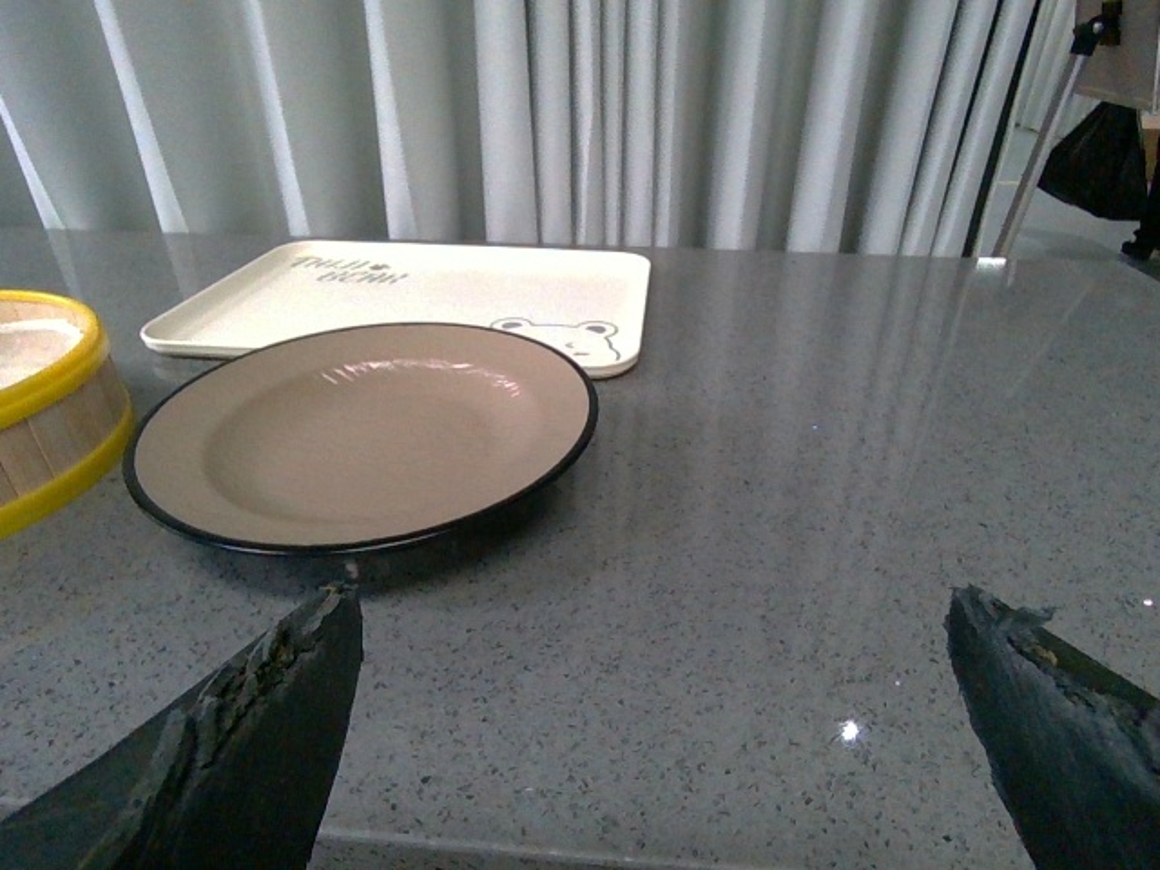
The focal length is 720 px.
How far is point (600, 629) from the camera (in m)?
0.299
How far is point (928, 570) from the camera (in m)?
0.332
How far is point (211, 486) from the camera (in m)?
0.325
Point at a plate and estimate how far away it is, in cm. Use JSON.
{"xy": [356, 439], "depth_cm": 39.2}
